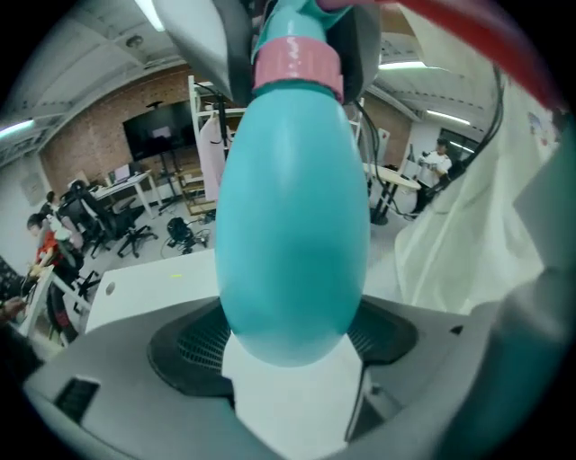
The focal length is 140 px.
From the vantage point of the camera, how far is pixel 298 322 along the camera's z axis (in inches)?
1.99

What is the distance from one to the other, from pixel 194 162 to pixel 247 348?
2934mm

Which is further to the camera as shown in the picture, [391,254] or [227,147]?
[227,147]

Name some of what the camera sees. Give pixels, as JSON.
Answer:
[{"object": "pink collar", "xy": [297, 64]}]

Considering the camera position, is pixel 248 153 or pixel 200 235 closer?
pixel 248 153

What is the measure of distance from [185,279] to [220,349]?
39.5 centimetres

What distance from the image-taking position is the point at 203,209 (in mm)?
1987

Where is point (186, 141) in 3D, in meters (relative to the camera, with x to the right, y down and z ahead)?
(-1.588, -1.426, 1.648)

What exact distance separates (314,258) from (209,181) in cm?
123.9

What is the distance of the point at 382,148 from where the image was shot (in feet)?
9.01

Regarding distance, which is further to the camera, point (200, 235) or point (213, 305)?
point (200, 235)

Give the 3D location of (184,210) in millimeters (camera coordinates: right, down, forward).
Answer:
(-1807, -354, 2086)

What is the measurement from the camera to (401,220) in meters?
2.06

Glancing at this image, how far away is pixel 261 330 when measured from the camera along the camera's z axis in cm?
5.5

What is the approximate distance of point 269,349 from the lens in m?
0.06

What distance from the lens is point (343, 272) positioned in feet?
0.16

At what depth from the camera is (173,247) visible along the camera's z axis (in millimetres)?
1449

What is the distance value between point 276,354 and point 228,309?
0.127ft
